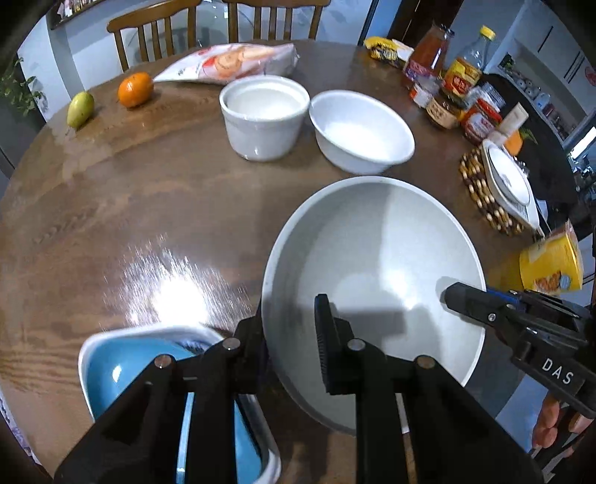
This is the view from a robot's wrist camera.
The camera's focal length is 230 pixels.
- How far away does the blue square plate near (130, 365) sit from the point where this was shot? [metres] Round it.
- 0.12 metres
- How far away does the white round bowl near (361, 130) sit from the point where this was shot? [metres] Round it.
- 0.25 metres
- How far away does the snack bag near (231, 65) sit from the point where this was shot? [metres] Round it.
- 0.23 metres
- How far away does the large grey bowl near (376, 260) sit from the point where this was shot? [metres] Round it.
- 0.16 metres
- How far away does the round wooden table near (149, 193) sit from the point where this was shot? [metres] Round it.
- 0.19 metres
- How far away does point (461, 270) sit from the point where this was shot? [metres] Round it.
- 0.13 metres
